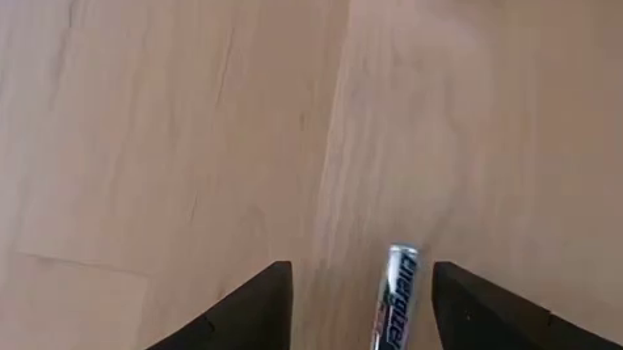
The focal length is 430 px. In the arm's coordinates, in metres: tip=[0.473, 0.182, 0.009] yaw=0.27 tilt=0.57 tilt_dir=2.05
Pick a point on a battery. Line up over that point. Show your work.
Battery: pixel (396, 296)
Spot straight below the gripper: (373, 279)
Offset right in the picture ≈ 0.006 m
Offset up in the picture ≈ -0.005 m
Picture right, in the arm's axes = (cos(yaw), sin(yaw)) = (cos(0.27), sin(0.27)) = (0.964, 0.267)
Picture up, in the arm's axes = (-sin(yaw), cos(yaw)) = (-0.267, 0.964)
Move = offset right * picture right + offset up * picture up = 0.006 * (0.964, 0.267) + (-0.005) * (-0.267, 0.964) = (0.007, -0.003) m
Target = tip + move = (0.473, 0.182) + (0.007, -0.003) = (0.480, 0.179) m
Length of the move = sqrt(0.007^2 + (-0.003)^2) = 0.008 m
Lined up to begin with (within 0.02 m)? 0.008 < 0.02, so yes
